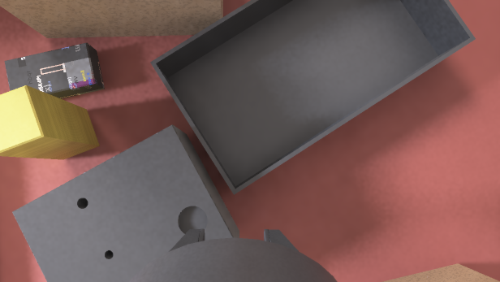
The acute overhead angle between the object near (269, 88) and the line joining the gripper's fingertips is 33°.
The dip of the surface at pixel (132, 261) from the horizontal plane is 0°.
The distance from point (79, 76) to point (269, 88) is 12cm.
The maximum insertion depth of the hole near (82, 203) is 1cm.
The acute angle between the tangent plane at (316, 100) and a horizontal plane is 0°.
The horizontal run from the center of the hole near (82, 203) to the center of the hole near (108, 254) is 3cm.
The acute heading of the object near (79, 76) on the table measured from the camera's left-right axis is 13°.
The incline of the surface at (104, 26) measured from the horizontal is 90°.
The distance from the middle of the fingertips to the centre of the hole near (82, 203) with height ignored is 8cm.
